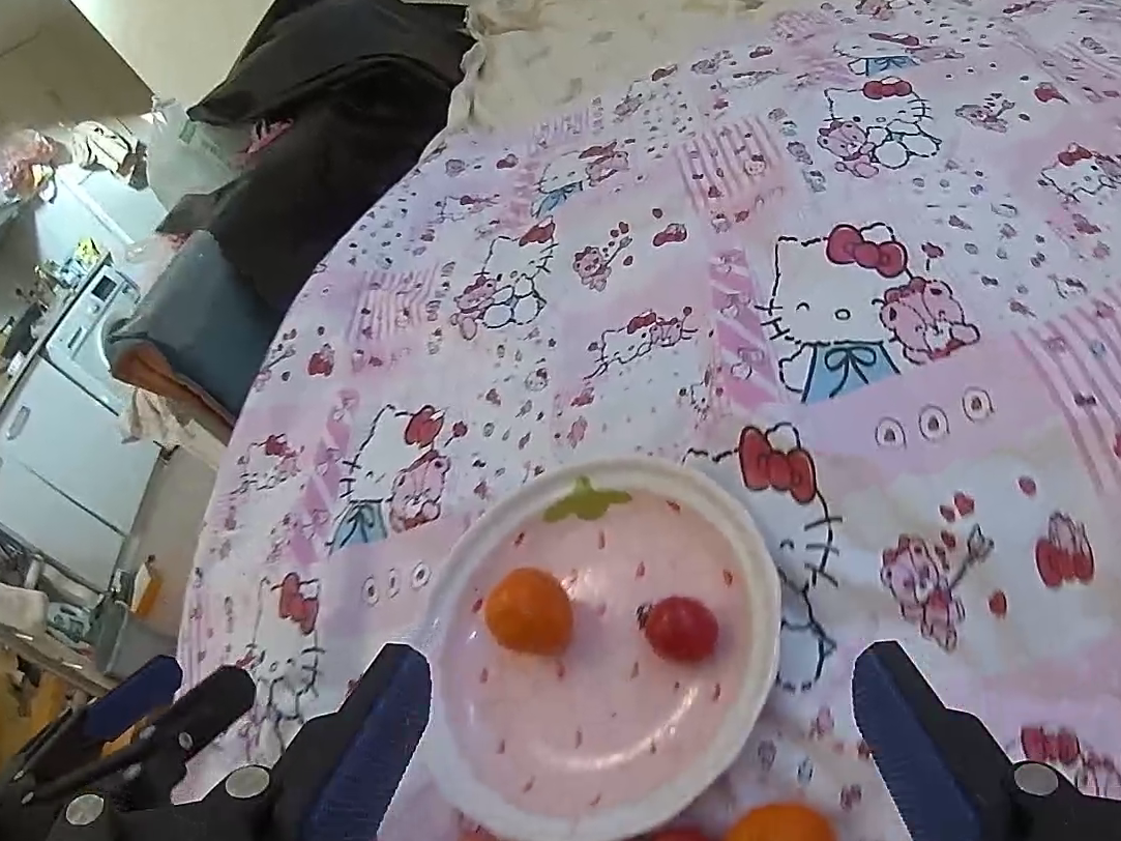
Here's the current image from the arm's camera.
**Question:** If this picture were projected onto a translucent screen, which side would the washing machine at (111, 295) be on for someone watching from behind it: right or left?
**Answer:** Right.

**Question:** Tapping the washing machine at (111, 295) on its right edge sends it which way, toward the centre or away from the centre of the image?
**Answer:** Away from the centre.

